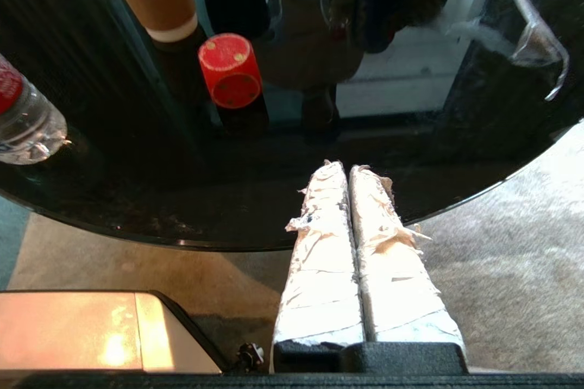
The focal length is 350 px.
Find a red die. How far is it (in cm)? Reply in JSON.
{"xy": [229, 71], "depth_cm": 29.2}
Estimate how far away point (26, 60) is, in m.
0.37
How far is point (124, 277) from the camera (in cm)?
70.6
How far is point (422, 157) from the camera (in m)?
0.31
